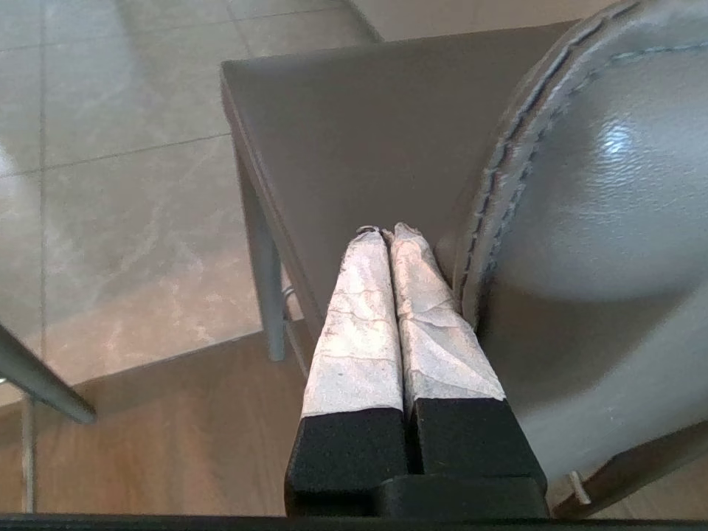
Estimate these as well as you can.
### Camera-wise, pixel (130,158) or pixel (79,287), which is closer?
pixel (79,287)

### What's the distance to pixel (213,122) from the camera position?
approximately 1.267 m

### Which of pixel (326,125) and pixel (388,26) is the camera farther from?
pixel (388,26)

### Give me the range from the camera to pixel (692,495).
approximately 0.768 m

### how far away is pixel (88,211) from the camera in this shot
approximately 1.049 m

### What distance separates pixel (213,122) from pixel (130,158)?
approximately 0.238 m

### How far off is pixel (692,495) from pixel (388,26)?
approximately 1.153 m

